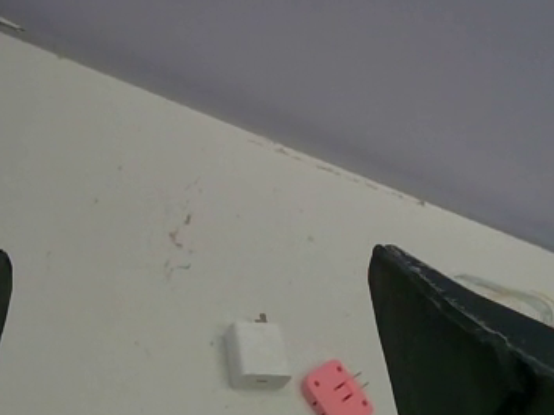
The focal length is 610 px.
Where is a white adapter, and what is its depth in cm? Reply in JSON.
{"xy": [255, 346], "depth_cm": 58.3}
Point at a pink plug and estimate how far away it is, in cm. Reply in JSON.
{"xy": [335, 396], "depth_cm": 59.5}
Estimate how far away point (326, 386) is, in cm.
60.0
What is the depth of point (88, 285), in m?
0.59
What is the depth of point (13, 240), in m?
0.59
